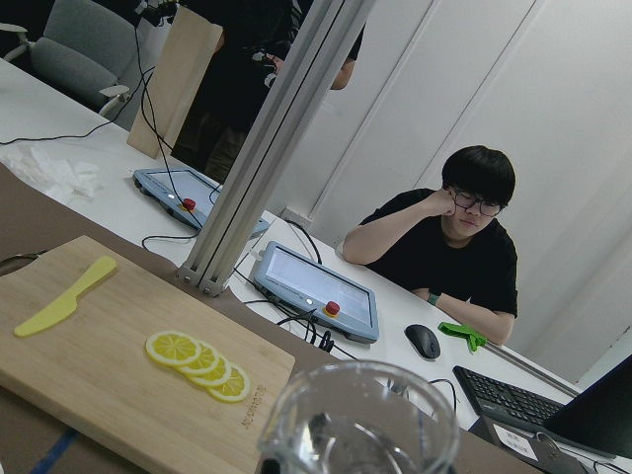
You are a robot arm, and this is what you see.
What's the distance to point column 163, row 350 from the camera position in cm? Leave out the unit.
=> 49.5
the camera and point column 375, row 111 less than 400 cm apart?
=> Yes
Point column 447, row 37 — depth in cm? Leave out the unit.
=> 224.7
